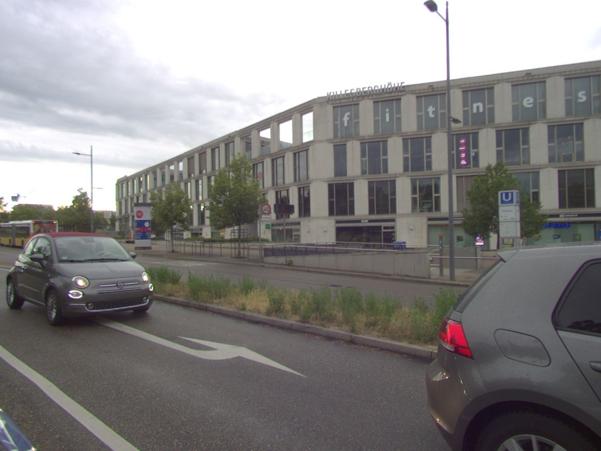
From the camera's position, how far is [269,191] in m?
47.0

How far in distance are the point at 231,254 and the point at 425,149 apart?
2135cm

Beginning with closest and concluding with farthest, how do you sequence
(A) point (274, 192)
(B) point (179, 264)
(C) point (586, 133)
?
1. (B) point (179, 264)
2. (C) point (586, 133)
3. (A) point (274, 192)

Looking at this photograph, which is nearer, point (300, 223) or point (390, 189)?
point (390, 189)

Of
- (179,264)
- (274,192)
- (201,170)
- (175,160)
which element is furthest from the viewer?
(175,160)

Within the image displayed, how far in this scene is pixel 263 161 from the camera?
159ft

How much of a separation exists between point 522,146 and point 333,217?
1874 cm

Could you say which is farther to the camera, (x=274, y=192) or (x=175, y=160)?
(x=175, y=160)

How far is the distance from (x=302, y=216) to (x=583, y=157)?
87.1 ft

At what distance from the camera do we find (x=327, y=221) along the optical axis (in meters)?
40.2

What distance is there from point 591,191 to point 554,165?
3.68 m

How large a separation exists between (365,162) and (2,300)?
34917mm

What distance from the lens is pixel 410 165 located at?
1502 inches

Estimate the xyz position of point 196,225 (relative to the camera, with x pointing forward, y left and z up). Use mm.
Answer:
(62565, 16877, -77)

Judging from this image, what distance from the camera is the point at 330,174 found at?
40.3 metres

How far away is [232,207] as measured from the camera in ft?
78.7

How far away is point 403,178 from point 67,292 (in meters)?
35.1

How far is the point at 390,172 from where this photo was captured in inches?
1512

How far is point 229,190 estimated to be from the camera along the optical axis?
24.0m

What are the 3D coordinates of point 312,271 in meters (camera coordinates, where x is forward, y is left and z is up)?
(17.85, -0.58, -2.05)

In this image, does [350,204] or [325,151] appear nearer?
[325,151]

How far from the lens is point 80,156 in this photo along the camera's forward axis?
39.0 metres

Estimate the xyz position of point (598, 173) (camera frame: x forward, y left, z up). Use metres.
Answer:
(32.95, -25.63, 4.38)
